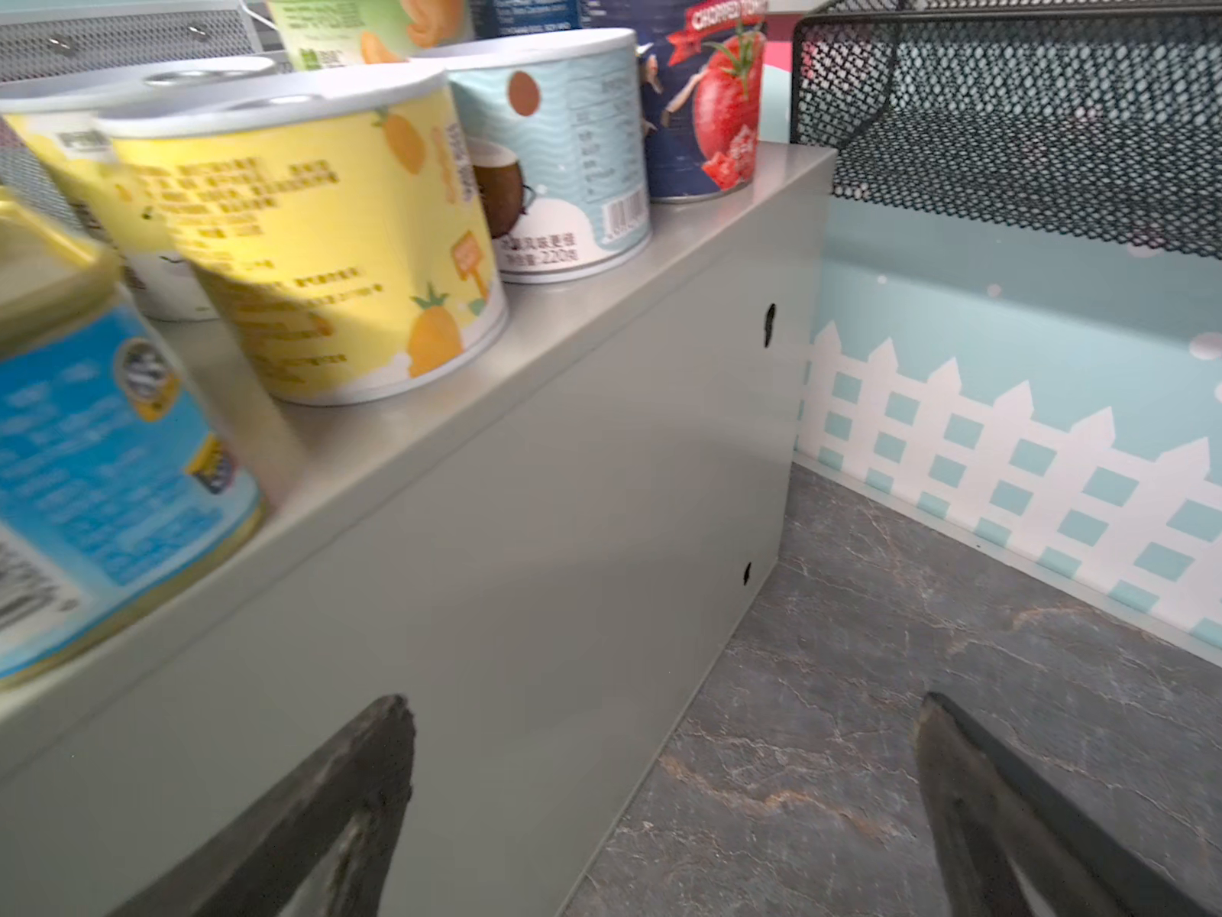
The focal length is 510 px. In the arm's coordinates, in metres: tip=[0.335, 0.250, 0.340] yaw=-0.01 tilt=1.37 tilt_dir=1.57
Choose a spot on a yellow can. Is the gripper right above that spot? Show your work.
Yellow can: pixel (305, 176)
Where the gripper would land: below the picture
Gap right in the picture ≈ -0.070 m
Gap up in the picture ≈ 0.073 m
Picture right, in the arm's axes = (cos(yaw), sin(yaw)) = (cos(-0.01), sin(-0.01)) = (1.000, -0.010)
Picture up, in the arm's axes = (-sin(yaw), cos(yaw)) = (0.010, 1.000)
Move = gap right × picture right + gap up × picture up = -0.070 × (1.000, -0.010) + 0.073 × (0.010, 1.000) = (-0.069, 0.074) m
New position = tip + move = (0.335, 0.250) + (-0.069, 0.074) = (0.266, 0.324) m
Distance to move = √((-0.069)² + 0.074²) = 0.101 m
Lined up (within 0.02 m)? 0.101 ≥ 0.02, so no
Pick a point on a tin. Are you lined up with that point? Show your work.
Tin: pixel (102, 501)
Where the gripper would land: below the picture
Gap right in the picture ≈ -0.087 m
Gap up in the picture ≈ 0.016 m
Picture right, in the arm's axes = (cos(yaw), sin(yaw)) = (cos(-0.01), sin(-0.01)) = (1.000, -0.010)
Picture up, in the arm's axes = (-sin(yaw), cos(yaw)) = (0.010, 1.000)
Move = gap right × picture right + gap up × picture up = -0.087 × (1.000, -0.010) + 0.016 × (0.010, 1.000) = (-0.087, 0.017) m
New position = tip + move = (0.335, 0.250) + (-0.087, 0.017) = (0.248, 0.267) m
Distance to move = √((-0.087)² + 0.017²) = 0.089 m
Lined up (within 0.02 m)? 0.089 ≥ 0.02, so no
